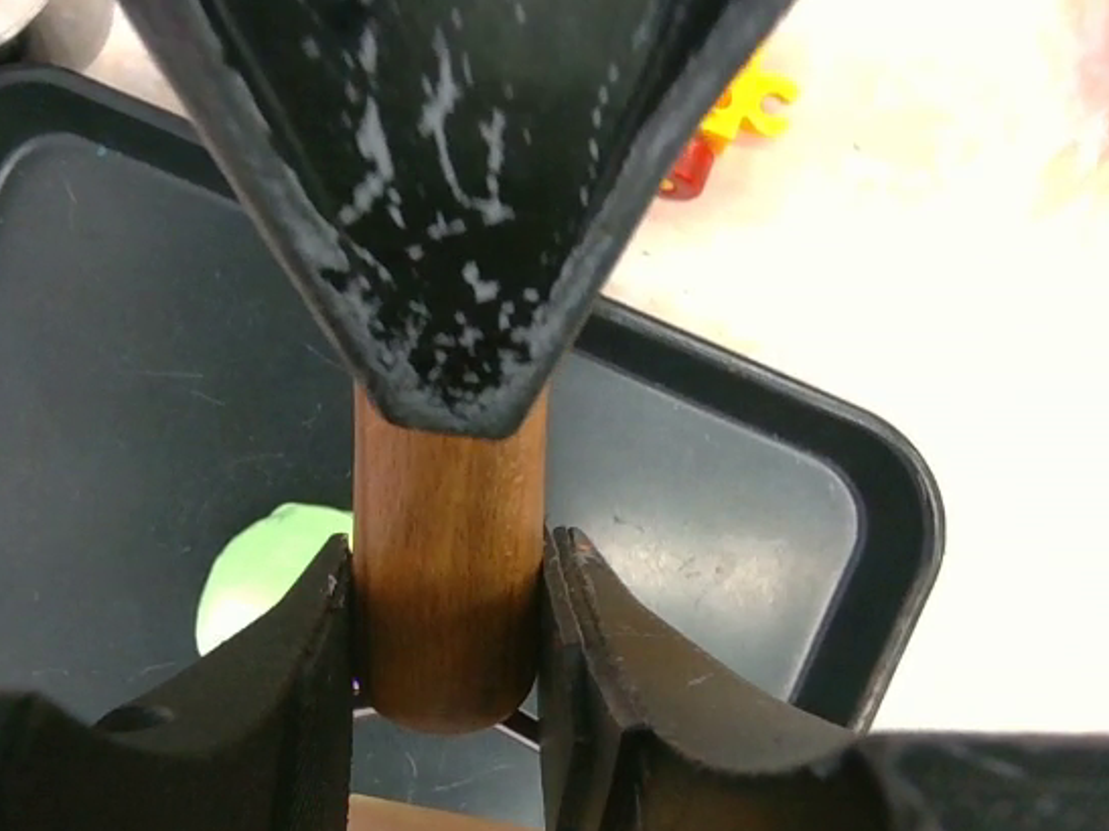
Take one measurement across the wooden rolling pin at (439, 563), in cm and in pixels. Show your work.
Physical size ≈ 2.5 cm
Edges: (353, 561), (539, 566)
Size in the image = sqrt((539 - 353)^2 + (566 - 561)^2) = 186 px
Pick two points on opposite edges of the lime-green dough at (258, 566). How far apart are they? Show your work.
Physical size ≈ 5.6 cm
Edges: (194, 624), (326, 507)
Size in the image = sqrt((326 - 194)^2 + (624 - 507)^2) = 176 px
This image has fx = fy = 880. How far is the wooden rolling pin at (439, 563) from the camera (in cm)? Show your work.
Distance from the camera = focal length * physical size / size in the image = 880 * 2.5 / 186 = 11.8 cm
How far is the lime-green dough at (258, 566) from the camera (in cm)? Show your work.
Distance from the camera = focal length * physical size / size in the image = 880 * 5.6 / 176 = 28.0 cm
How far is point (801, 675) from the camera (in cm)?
28.0
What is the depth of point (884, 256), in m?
0.281
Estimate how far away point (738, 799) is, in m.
0.049
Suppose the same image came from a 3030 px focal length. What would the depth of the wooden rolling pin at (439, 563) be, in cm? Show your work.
Distance from the camera = focal length * physical size / size in the image = 3030 * 2.5 / 186 = 40.7 cm
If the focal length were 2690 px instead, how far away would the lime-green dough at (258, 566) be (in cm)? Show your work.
Distance from the camera = focal length * physical size / size in the image = 2690 * 5.6 / 176 = 85.6 cm
